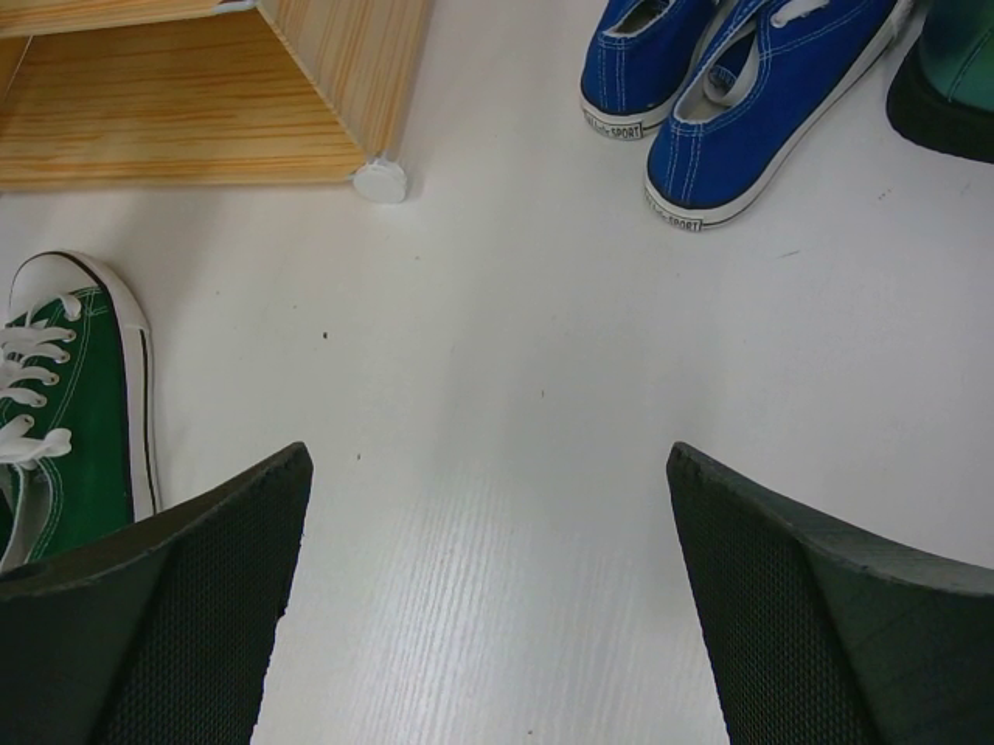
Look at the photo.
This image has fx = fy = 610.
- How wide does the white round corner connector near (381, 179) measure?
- 38 mm
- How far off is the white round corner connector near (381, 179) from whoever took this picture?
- 409 mm
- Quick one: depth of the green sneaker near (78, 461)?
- 363 mm
